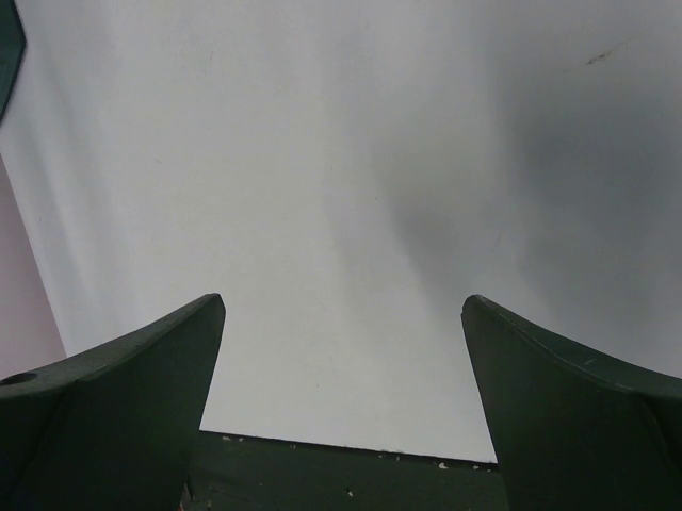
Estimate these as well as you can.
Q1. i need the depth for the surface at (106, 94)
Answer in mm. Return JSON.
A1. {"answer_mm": 395}

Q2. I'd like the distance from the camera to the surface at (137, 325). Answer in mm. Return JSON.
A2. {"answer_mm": 463}

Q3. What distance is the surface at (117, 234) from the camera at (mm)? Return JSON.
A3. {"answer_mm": 448}

